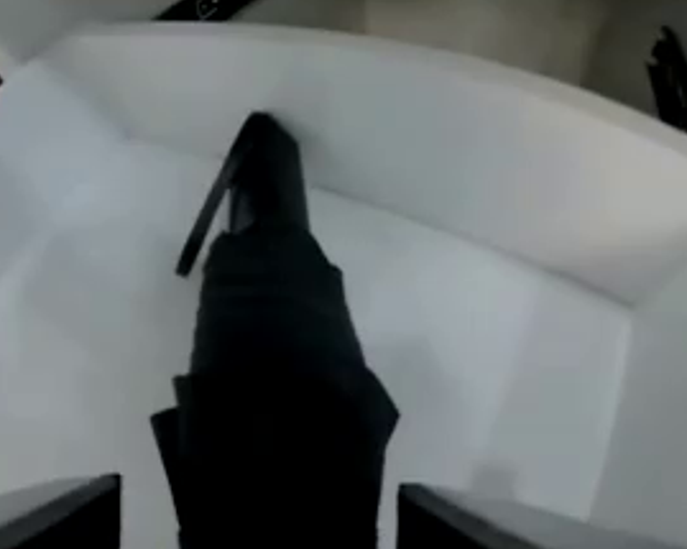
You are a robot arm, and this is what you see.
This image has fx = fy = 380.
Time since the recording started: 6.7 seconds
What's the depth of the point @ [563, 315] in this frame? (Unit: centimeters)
about 17.6 cm

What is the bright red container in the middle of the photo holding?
The container is white, not red; it holds a dark folded umbrella.

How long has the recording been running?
6.7 seconds

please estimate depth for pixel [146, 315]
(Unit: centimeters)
about 17.1 cm

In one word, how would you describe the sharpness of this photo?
Blurry

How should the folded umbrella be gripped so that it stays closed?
Gently around its folded body

